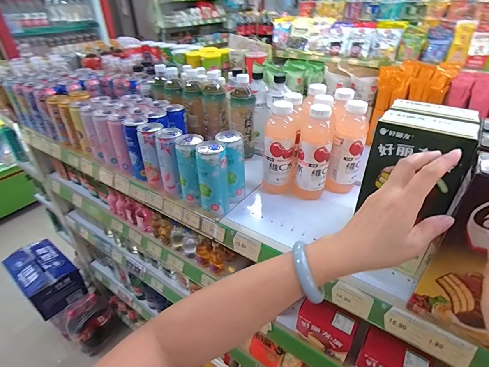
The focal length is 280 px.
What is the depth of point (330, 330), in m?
0.534
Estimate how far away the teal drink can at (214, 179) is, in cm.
55.2
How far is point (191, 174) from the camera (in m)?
0.546
